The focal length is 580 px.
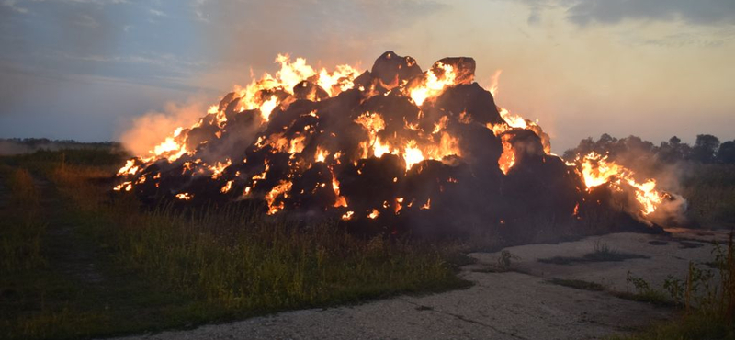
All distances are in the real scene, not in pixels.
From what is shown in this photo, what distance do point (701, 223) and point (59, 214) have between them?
69.1 feet

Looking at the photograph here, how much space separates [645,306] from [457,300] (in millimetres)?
3029

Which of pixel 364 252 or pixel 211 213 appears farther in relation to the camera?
pixel 211 213

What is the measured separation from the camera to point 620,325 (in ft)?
26.3

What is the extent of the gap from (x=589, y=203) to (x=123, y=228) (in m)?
13.6

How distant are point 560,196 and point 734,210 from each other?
30.1ft

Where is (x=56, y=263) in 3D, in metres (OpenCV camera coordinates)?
(-6.13, 1.84, 11.37)

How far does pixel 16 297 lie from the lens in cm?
888

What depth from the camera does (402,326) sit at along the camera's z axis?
7.64 meters

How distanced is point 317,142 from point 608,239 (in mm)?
8704

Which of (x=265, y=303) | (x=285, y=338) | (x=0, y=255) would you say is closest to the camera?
(x=285, y=338)

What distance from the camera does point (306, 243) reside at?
12.9 m

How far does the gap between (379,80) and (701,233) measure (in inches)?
445

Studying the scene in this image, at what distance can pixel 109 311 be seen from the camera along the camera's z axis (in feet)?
27.0

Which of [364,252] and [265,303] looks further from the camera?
[364,252]

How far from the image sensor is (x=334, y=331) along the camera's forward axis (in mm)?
7359

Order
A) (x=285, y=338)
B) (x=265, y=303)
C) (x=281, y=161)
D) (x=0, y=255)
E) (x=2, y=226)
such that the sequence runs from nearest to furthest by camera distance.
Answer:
(x=285, y=338) < (x=265, y=303) < (x=0, y=255) < (x=2, y=226) < (x=281, y=161)

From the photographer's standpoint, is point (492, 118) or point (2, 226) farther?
point (492, 118)

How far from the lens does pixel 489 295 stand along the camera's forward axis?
9.55m

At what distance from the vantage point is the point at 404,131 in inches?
653

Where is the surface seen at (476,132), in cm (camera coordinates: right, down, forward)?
(320, -109, 1694)

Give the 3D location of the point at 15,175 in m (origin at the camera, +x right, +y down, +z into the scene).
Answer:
(-16.95, 0.24, 27.75)

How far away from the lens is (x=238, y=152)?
64.5 feet
